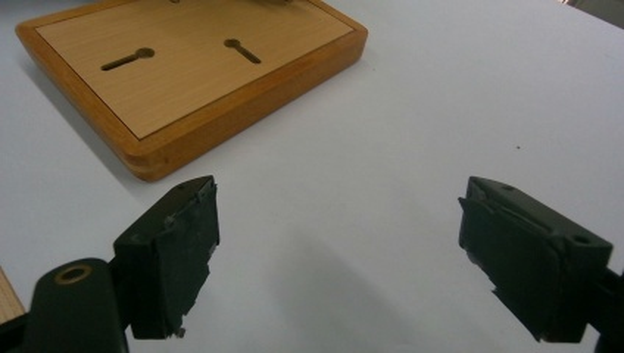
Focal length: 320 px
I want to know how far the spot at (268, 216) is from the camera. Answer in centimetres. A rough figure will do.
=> approximately 15cm
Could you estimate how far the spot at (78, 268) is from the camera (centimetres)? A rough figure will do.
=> approximately 6cm
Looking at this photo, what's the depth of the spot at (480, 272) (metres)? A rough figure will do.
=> approximately 0.15m
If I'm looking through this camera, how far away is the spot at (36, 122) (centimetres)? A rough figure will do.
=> approximately 16cm
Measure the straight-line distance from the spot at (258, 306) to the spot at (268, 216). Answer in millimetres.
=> approximately 40mm
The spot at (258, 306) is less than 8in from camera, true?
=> yes
